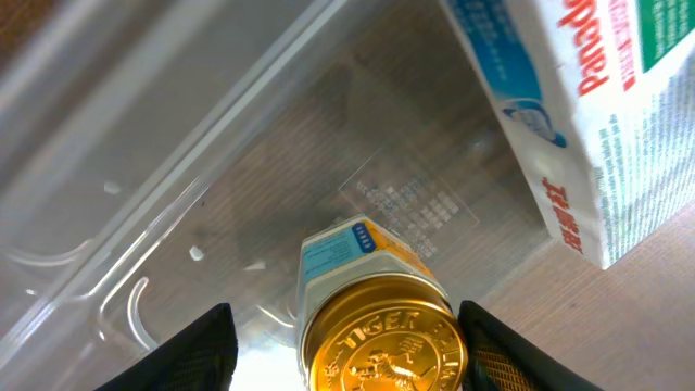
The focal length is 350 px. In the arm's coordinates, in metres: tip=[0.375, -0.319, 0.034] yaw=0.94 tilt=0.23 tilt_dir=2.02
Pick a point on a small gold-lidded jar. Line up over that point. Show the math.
Small gold-lidded jar: pixel (380, 337)
Where the gripper would land: (345, 321)
Error right in the picture: about 0.007 m
Error up in the picture: about 0.006 m (as if seen from straight overhead; perspective puts the point's pixel below the landing spot)
Picture right, in the arm's axes = (cos(yaw), sin(yaw)) = (cos(0.94), sin(0.94)) = (0.590, 0.808)
Picture up, in the arm's axes = (-sin(yaw), cos(yaw)) = (-0.808, 0.590)
Move = error right * picture right + error up * picture up = 0.007 * (0.590, 0.808) + 0.006 * (-0.808, 0.590) = (-0.001, 0.009) m
New position = tip + move = (0.375, -0.319) + (-0.001, 0.009) = (0.374, -0.310) m
Length of the move = sqrt((-0.001)^2 + 0.009^2) = 0.009 m
Lined up before moving (within 0.02 m)? 0.009 < 0.02, so yes
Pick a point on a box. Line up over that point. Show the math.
Box: pixel (586, 121)
Where the gripper would land: (345, 321)
Error right in the picture: about 0.047 m
Error up in the picture: about 0.055 m
Picture right, in the arm's axes = (cos(yaw), sin(yaw)) = (cos(0.94), sin(0.94)) = (0.590, 0.808)
Picture up, in the arm's axes = (-sin(yaw), cos(yaw)) = (-0.808, 0.590)
Move = error right * picture right + error up * picture up = 0.047 * (0.590, 0.808) + 0.055 * (-0.808, 0.590) = (-0.017, 0.070) m
New position = tip + move = (0.375, -0.319) + (-0.017, 0.070) = (0.358, -0.249) m
Length of the move = sqrt((-0.017)^2 + 0.070^2) = 0.072 m
Lined up before moving (within 0.02 m)? 0.072 >= 0.02, so no
